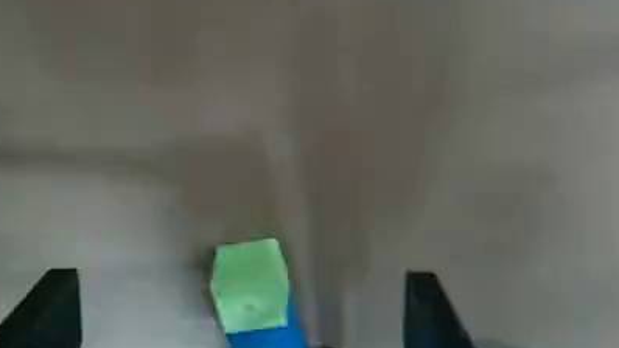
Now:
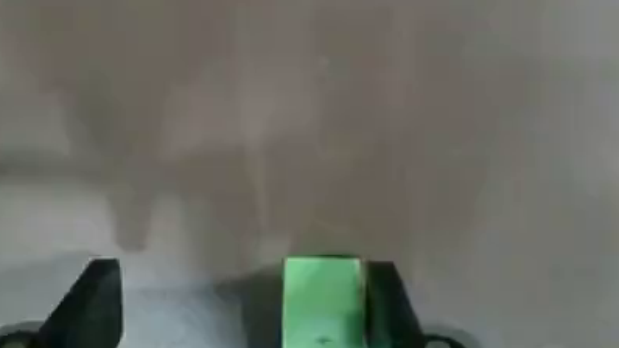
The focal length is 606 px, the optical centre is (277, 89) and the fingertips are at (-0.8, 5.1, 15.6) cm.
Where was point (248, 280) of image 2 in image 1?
[205, 254]
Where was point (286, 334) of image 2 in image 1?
[222, 306]
